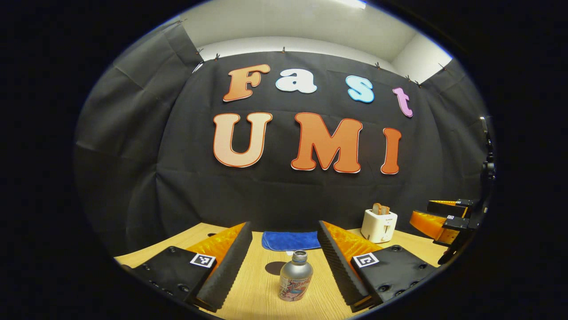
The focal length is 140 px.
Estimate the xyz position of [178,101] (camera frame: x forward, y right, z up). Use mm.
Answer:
(732, -768, 506)

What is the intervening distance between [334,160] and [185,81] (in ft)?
4.262

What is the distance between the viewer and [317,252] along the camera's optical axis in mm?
475

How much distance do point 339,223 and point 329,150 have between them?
1.541 feet

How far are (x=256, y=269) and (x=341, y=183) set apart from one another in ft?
1.982

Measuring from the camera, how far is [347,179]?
0.698 meters

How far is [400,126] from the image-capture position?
0.714m

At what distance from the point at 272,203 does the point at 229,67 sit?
110.0 centimetres

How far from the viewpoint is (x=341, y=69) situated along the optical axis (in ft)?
2.508

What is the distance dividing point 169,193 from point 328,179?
0.955 meters

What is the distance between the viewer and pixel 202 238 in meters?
0.501

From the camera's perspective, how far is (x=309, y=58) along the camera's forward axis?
77.6 centimetres

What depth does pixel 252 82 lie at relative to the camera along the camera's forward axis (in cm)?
76.3

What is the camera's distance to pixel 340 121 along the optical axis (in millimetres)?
727

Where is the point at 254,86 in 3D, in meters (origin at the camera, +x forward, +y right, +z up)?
(0.762, -0.178, 0.546)

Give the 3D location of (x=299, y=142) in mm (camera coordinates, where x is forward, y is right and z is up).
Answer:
(700, 80, 117)

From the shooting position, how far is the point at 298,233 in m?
0.648

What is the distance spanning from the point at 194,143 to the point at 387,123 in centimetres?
120.4
